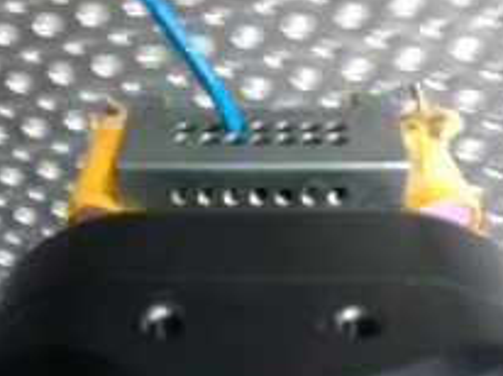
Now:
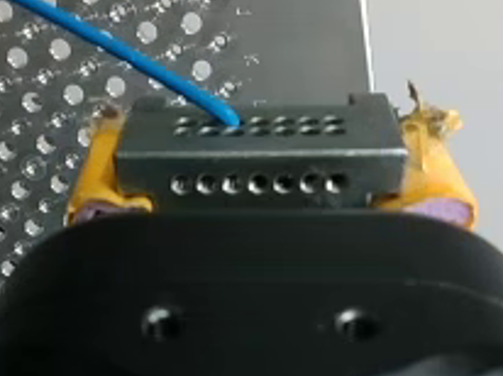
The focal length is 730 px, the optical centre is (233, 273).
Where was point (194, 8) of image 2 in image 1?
out of view
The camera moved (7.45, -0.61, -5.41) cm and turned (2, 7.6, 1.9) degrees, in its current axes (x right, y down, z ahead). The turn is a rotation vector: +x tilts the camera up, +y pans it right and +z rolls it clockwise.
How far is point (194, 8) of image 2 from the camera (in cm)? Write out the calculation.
In image 1: out of view, so can't triangulate
Depth ≈ 31.9 cm
